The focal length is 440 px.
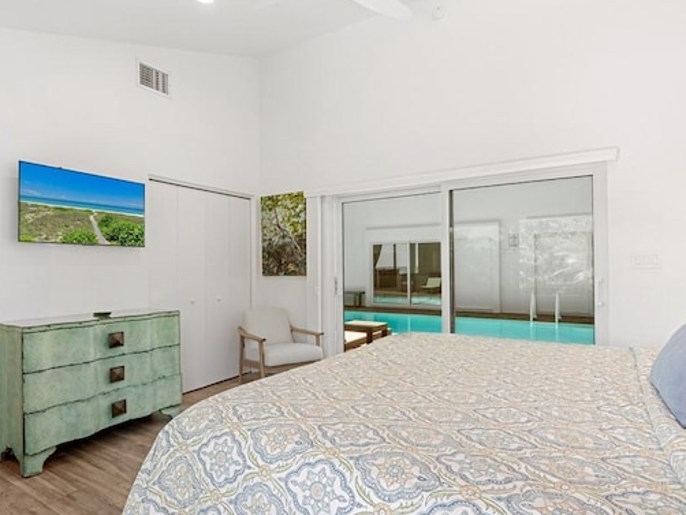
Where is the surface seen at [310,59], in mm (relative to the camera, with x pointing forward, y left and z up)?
(4605, 340, 2012)

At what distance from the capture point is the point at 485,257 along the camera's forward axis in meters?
3.85

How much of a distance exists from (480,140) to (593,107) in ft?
2.57

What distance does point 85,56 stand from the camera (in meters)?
3.34

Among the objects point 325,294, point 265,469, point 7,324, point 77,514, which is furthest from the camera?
point 325,294

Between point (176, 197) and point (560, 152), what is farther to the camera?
point (176, 197)

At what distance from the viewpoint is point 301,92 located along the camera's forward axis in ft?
15.3

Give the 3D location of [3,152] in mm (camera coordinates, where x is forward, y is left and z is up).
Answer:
(2849, 2274, 704)

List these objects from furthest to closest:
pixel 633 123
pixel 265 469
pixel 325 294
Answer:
1. pixel 325 294
2. pixel 633 123
3. pixel 265 469

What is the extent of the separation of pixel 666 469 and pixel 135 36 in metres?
4.16

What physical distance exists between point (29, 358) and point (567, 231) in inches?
150

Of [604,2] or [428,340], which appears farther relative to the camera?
[604,2]

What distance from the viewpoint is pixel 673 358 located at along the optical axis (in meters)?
1.60

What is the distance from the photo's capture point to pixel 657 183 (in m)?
3.14

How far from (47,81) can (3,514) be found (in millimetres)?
2787

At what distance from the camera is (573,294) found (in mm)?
3536

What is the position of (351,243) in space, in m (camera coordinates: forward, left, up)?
(4.57, -0.08, 0.13)

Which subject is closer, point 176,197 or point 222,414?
point 222,414

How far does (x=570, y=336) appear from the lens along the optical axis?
140 inches

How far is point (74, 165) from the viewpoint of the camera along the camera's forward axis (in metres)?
3.27

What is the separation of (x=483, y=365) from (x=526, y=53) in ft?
8.65

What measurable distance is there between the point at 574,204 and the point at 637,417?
2438mm

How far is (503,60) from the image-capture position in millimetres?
3668
